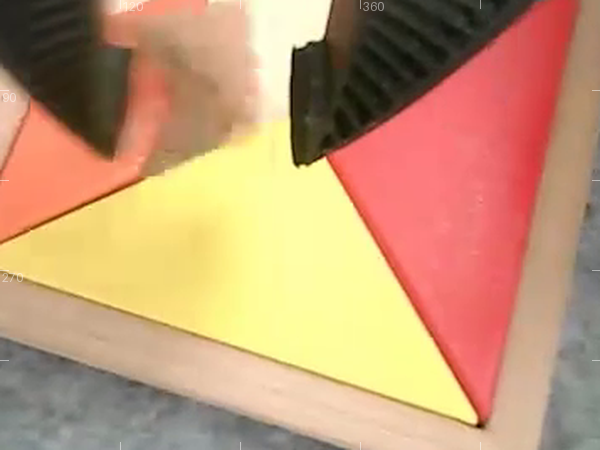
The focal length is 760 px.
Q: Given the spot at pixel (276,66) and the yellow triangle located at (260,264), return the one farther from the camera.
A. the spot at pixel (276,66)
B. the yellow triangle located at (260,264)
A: A
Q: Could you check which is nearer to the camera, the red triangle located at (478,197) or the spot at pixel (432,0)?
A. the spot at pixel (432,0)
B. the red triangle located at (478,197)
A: A
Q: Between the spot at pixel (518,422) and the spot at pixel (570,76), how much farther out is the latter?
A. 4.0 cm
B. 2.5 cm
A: B
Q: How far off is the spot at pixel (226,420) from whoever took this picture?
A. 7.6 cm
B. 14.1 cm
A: B
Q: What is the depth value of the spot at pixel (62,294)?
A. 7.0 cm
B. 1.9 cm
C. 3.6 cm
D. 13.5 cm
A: D
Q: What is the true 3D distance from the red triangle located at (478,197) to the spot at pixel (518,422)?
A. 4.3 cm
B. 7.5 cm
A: A
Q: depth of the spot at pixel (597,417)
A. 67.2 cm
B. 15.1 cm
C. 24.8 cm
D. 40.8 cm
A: B
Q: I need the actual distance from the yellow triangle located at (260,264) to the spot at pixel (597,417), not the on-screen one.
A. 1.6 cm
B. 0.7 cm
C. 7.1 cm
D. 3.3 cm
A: C
